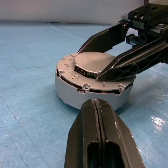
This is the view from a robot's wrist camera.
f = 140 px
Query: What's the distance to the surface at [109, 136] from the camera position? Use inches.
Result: 2.4 in.
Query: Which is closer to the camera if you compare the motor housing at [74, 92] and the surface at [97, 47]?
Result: The motor housing at [74, 92].
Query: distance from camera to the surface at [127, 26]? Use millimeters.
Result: 170 mm.
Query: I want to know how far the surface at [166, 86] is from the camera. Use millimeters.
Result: 227 mm.
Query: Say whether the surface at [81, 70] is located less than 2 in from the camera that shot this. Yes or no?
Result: No.
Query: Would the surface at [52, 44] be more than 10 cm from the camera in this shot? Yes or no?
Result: Yes.
